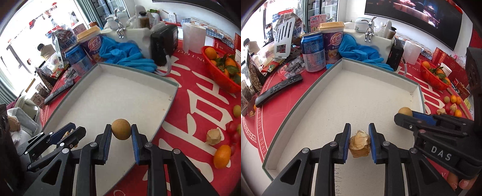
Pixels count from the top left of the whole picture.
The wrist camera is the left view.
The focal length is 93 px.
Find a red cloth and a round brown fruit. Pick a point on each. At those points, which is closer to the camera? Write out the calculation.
Red cloth: at (196, 93), depth ≈ 13.9 cm
Round brown fruit: at (121, 129), depth ≈ 10.6 cm
Compare the depths: 10.6 < 13.9
Answer: round brown fruit
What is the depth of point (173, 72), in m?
0.184
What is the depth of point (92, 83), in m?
0.233
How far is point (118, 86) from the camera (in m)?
0.201
